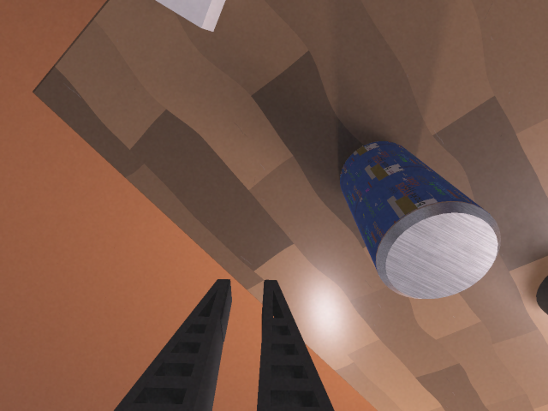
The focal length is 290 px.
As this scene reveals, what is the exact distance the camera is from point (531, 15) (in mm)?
207

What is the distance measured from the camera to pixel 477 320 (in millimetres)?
349

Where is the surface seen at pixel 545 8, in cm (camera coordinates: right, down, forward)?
(19.1, -13.8, 20.5)

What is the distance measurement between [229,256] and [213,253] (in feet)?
0.054

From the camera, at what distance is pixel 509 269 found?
31.2 cm

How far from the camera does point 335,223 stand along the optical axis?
0.290m

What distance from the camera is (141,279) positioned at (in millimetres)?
1571

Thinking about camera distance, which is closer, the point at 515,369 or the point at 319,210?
the point at 319,210

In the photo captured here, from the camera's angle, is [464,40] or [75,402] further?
[75,402]

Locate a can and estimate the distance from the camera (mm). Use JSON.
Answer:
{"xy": [417, 223], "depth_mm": 147}

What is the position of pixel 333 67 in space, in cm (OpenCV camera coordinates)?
(4.6, -10.7, 22.5)

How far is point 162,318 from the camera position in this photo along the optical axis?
5.597 ft

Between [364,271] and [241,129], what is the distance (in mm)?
198

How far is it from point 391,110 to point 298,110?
0.251 ft

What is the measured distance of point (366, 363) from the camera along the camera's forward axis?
1.281 feet

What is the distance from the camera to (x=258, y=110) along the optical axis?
241mm

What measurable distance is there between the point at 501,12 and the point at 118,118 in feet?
0.992
